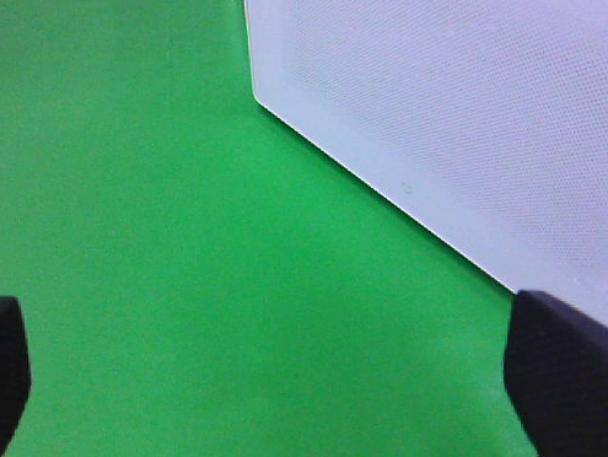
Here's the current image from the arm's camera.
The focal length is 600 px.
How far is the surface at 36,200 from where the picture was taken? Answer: About 19 inches.
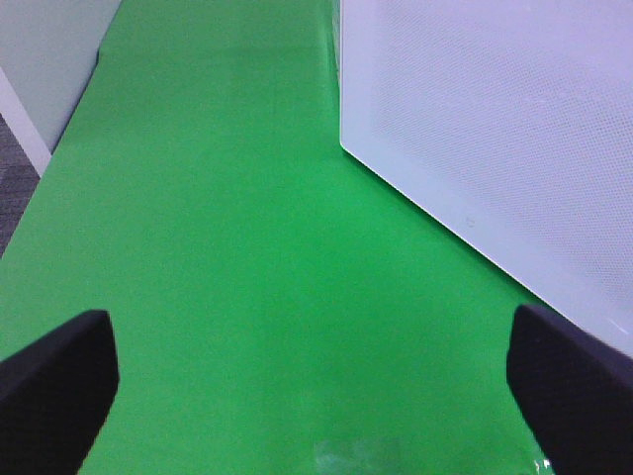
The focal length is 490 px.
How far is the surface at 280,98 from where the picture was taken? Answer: About 25 inches.
